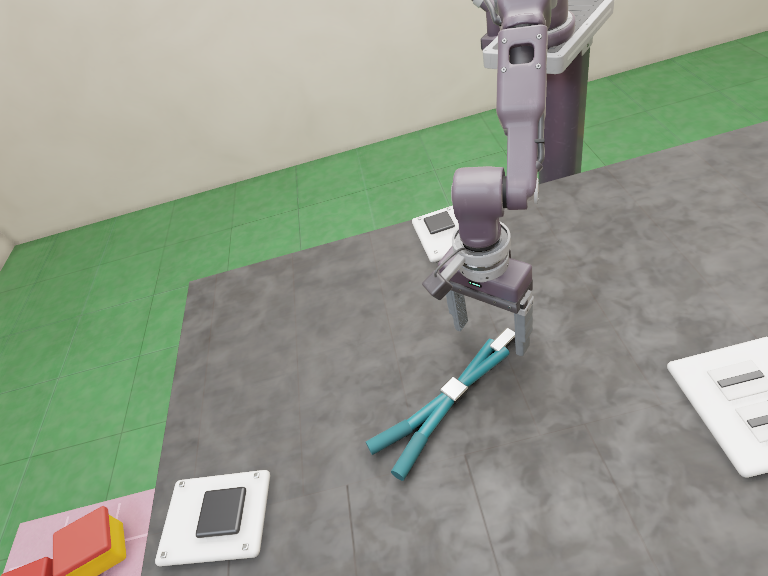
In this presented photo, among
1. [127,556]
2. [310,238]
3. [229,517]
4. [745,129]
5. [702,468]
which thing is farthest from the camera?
[310,238]

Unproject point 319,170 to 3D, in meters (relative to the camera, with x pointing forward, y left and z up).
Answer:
(2.634, 0.336, 0.612)

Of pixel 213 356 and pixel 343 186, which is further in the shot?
pixel 343 186

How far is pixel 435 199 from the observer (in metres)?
2.257

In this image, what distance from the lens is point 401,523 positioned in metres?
0.618

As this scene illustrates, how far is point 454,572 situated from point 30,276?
274.1 centimetres

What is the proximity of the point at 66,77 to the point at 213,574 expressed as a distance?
238.9 cm

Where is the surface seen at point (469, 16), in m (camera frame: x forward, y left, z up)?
(2.332, -0.394, 1.253)

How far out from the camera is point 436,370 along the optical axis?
0.756 metres

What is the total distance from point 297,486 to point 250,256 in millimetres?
1710

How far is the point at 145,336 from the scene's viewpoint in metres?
2.060

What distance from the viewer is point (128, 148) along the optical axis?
8.238ft

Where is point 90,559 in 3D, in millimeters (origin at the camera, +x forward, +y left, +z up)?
(1351, 784, -725)

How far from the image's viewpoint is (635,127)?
229.7cm

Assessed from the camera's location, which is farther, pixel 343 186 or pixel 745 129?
pixel 343 186

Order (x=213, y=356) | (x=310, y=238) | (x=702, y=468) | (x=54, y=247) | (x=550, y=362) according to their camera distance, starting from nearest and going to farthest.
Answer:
1. (x=702, y=468)
2. (x=550, y=362)
3. (x=213, y=356)
4. (x=310, y=238)
5. (x=54, y=247)

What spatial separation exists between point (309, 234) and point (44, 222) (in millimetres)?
1558

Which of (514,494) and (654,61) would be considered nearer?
(514,494)

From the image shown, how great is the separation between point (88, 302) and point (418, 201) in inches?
61.65

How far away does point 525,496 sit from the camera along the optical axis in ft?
1.994

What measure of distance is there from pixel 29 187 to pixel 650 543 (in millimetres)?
3015

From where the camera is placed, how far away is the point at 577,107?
1.080 meters

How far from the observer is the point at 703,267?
0.778 m
